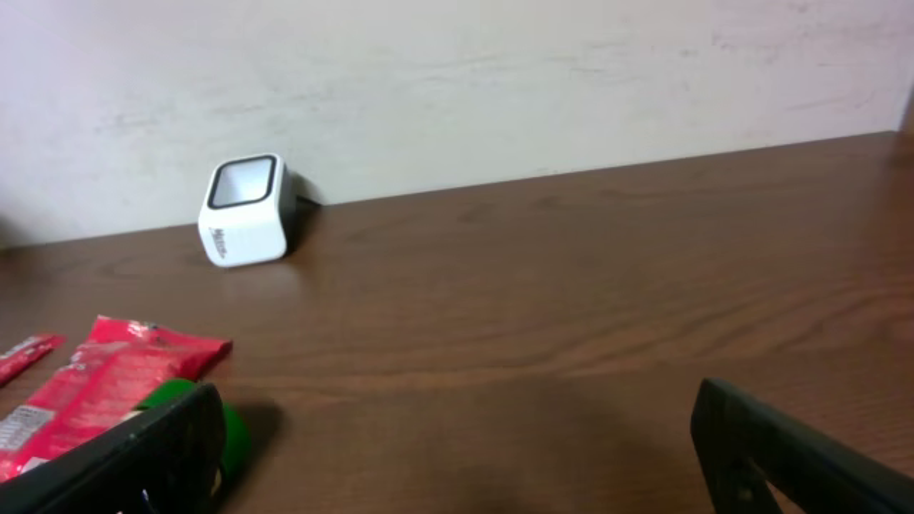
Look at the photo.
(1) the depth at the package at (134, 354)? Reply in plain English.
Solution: Around 34.0cm.
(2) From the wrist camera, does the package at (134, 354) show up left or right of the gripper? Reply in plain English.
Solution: It's left for the package at (134, 354).
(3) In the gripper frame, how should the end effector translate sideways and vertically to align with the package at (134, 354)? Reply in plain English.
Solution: Move the gripper 23.7cm to the left and 13.7cm down.
